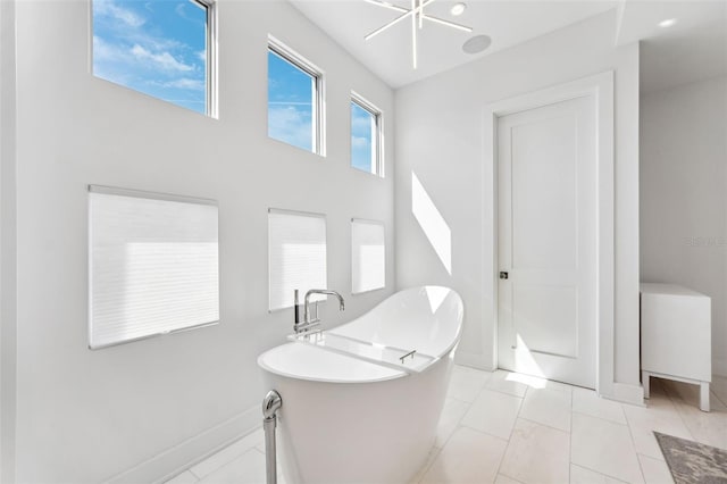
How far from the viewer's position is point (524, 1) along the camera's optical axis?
2252 millimetres

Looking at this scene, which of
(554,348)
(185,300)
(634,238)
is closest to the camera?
(185,300)

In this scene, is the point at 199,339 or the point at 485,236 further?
the point at 485,236

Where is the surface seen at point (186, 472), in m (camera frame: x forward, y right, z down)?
(1.60, -0.94, 1.23)

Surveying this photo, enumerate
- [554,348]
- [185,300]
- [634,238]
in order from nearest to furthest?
[185,300]
[634,238]
[554,348]

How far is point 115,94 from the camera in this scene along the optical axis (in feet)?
4.64

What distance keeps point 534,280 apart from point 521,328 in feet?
1.58

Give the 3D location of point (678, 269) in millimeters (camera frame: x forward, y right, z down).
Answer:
(2891, 3041, 268)

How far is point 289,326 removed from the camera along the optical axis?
2238 millimetres

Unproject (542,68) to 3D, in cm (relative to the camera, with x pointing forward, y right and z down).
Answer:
(264, 158, -153)

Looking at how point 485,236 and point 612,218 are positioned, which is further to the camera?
point 485,236

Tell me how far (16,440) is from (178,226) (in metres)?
1.02

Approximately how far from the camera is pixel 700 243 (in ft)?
9.23

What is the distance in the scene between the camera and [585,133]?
8.30 feet

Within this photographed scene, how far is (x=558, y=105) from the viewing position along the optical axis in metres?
2.65

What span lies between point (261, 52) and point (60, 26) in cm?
107

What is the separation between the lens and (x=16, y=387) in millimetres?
1144

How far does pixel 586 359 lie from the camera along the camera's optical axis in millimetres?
2523

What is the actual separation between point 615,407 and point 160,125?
3482mm

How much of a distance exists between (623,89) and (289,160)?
2.61 meters

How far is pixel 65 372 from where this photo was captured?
1.26m

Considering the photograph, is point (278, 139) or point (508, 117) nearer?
point (278, 139)

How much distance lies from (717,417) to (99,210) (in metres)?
3.89
